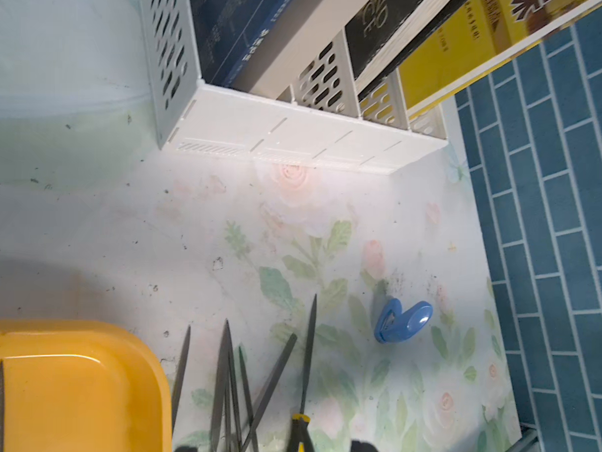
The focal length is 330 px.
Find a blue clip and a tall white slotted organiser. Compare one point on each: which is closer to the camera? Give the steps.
Blue clip: pixel (398, 324), depth ≈ 39.8 cm
Tall white slotted organiser: pixel (312, 128), depth ≈ 30.8 cm
Depths: 30.8 < 39.8
Answer: tall white slotted organiser
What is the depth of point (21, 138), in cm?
23.8
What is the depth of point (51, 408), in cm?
22.1
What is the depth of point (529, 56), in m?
0.621
